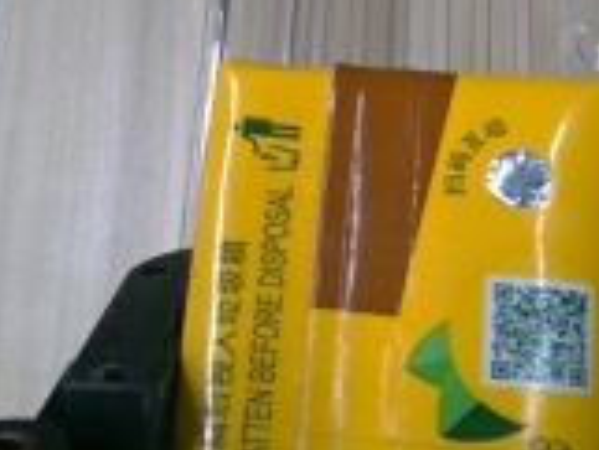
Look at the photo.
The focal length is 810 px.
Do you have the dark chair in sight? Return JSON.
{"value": false}
Work out how far the point at x=165, y=76 is from the yellow drink carton @ x=403, y=362. Use mm. Return JSON.
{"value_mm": 148}
What's the spatial distance between the point at x=109, y=150 and the point at x=72, y=277, in mm? Return JSON.
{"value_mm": 33}
How much distance lies between the point at x=582, y=217 and the point at x=481, y=429, point to point, in mm? Return JSON.
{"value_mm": 23}
